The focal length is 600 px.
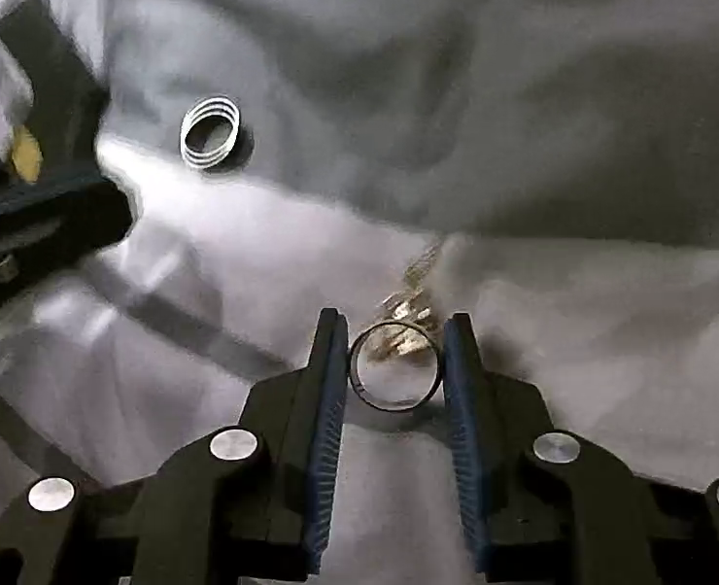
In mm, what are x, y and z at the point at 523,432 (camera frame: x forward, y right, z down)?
(92, 26, 23)

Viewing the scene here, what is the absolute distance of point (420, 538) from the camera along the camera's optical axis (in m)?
0.111

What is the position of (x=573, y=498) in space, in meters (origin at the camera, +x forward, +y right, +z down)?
(0.074, 0.028, 0.028)

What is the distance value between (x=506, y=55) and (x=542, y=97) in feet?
0.059

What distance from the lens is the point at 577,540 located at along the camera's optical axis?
0.219ft

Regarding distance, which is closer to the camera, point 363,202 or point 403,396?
point 403,396

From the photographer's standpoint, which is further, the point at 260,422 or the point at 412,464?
the point at 412,464

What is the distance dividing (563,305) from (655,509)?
0.156 ft

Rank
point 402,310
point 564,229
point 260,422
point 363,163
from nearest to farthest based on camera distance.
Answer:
point 260,422 → point 564,229 → point 402,310 → point 363,163

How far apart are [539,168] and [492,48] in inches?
1.42

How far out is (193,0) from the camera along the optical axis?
182 millimetres

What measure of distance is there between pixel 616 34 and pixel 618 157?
2.7cm

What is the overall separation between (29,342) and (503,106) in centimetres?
15.5

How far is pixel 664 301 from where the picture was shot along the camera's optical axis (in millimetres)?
97

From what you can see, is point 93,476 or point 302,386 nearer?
point 302,386

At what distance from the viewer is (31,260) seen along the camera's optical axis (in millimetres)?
124

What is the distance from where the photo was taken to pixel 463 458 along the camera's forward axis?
0.093 metres

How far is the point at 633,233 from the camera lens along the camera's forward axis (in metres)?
0.104

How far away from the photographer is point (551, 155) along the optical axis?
0.117 meters

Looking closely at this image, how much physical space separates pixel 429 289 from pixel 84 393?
103 mm

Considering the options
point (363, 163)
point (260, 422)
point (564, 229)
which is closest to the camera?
point (260, 422)

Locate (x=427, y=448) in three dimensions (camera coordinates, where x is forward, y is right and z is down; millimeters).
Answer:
(122, 14, 33)

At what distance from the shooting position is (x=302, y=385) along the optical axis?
0.339 ft
